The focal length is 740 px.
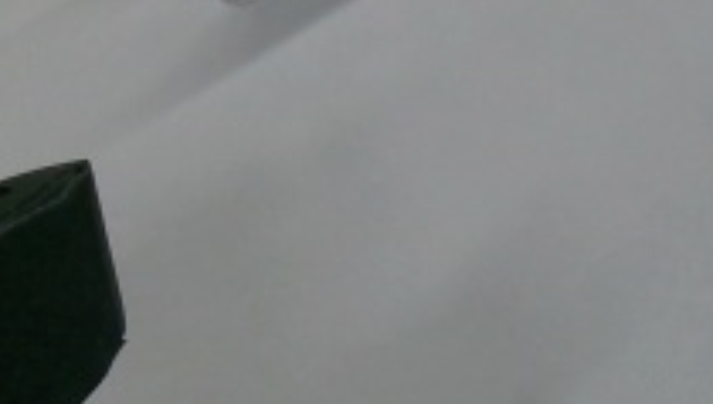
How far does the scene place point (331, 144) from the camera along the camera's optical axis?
0.805 ft

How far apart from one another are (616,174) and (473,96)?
0.182 feet

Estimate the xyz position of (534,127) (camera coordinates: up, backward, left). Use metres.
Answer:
(0.025, -0.245, -0.060)

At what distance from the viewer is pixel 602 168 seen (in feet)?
0.766

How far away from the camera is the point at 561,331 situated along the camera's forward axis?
203 mm

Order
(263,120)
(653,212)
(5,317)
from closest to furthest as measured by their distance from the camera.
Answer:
1. (5,317)
2. (653,212)
3. (263,120)

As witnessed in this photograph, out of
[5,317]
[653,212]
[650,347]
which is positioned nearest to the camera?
[5,317]

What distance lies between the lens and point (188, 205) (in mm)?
234

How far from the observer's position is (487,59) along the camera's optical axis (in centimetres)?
26.3

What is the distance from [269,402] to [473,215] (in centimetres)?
8.3

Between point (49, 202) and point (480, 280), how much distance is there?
15.3 cm

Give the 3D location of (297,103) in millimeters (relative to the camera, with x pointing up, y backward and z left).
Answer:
(33, -255, 19)

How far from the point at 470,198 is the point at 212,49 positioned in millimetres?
108

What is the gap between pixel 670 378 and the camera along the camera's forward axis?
0.193 metres

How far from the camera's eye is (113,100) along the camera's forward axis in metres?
0.260

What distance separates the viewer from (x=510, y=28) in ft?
0.888

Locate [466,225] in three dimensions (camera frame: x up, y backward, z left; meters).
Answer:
(-0.007, -0.224, -0.034)

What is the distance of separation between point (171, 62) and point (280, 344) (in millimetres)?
115

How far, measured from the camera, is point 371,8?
0.279 meters

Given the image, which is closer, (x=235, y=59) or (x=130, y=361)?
(x=130, y=361)

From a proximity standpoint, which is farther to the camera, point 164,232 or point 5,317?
point 164,232

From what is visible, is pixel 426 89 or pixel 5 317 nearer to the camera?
pixel 5 317

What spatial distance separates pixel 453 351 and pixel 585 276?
46 millimetres
